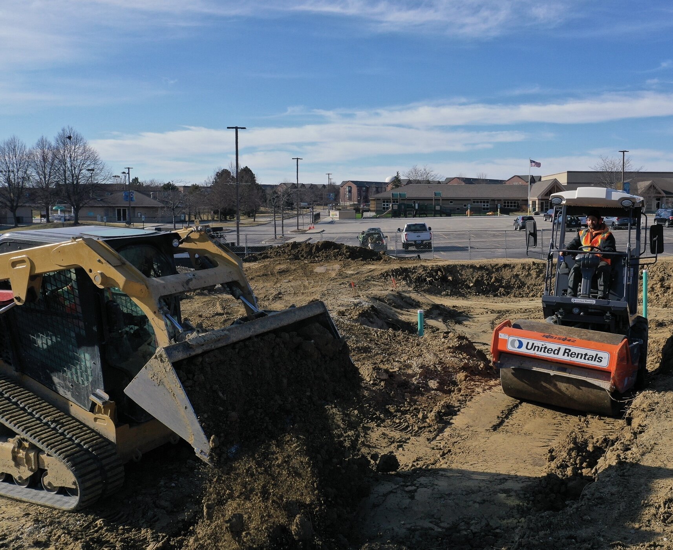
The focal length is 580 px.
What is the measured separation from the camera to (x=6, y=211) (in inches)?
2554

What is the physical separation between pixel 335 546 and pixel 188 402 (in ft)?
5.61

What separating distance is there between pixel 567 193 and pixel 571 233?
747 millimetres

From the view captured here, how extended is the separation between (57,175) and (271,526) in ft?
208

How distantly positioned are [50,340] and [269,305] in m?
10.7

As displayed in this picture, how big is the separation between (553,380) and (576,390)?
0.31 metres

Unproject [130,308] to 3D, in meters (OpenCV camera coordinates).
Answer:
(-1.95, 0.31, 5.48)

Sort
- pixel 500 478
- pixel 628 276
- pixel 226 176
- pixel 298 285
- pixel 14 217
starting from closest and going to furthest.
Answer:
pixel 500 478 → pixel 628 276 → pixel 298 285 → pixel 14 217 → pixel 226 176

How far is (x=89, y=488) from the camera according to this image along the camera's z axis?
5.09 metres

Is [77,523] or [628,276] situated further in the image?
[628,276]

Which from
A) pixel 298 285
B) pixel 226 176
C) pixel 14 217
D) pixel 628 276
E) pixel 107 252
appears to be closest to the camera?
pixel 107 252

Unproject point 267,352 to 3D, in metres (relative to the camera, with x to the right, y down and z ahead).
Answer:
(-0.65, 0.73, 5.43)

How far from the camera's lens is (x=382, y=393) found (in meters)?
8.78

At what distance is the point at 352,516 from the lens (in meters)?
5.24

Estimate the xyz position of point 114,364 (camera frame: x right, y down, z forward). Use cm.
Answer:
(-211, 85, 550)

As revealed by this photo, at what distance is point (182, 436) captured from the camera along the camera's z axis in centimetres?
461

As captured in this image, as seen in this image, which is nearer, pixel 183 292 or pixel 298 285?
pixel 183 292

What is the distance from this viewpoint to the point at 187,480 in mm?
5891

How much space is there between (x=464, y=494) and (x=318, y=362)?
1.98m

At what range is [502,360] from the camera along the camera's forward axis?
26.2 ft

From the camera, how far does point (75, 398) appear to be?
18.5 ft

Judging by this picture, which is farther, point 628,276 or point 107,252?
point 628,276

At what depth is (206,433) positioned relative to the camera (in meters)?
4.54
